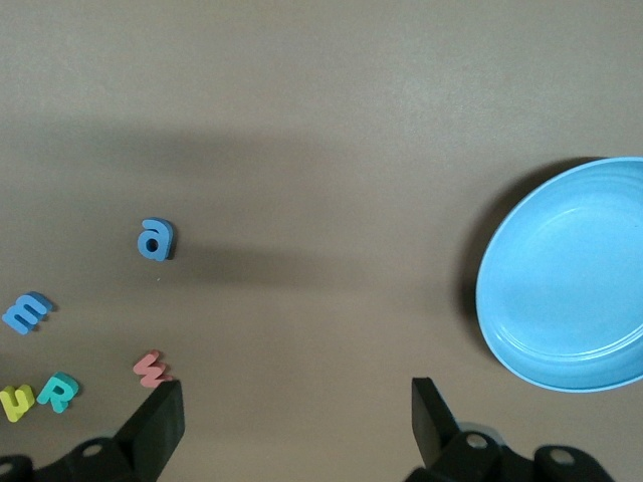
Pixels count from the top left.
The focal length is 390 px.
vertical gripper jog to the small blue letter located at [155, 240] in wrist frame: Up: 4.4 cm
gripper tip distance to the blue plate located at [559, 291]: 26.7 cm
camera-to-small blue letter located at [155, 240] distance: 31.5 cm
